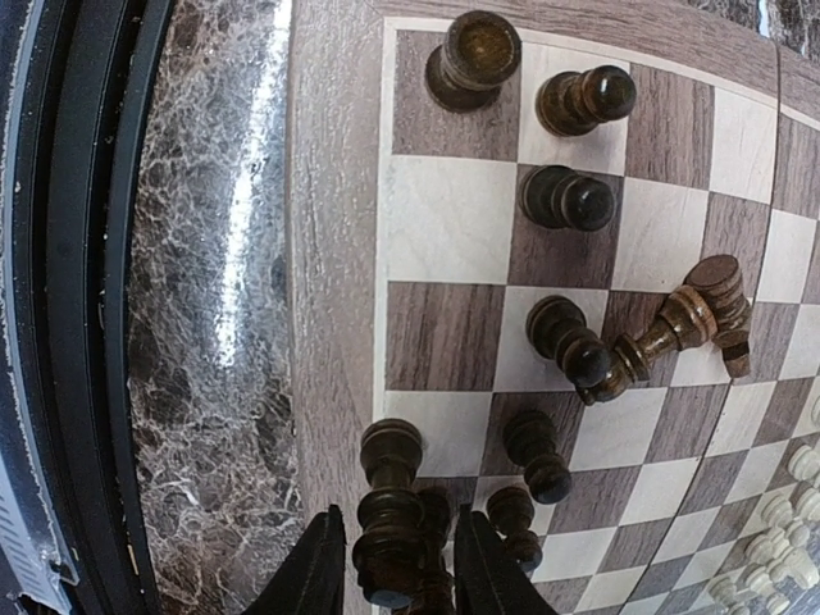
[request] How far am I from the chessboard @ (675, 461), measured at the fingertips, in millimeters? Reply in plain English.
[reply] Measured at the fingertips, my distance to the chessboard @ (675, 461) is 106 millimetres.
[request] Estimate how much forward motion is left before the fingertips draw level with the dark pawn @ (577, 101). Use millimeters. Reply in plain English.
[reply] Looking down the gripper's axis, the fingertips are behind the dark pawn @ (577, 101) by 25 millimetres.
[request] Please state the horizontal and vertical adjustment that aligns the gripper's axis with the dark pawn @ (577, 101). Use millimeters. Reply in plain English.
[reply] Before approaching the dark pawn @ (577, 101), the arm must first move 36 millimetres to the right and 92 millimetres up.
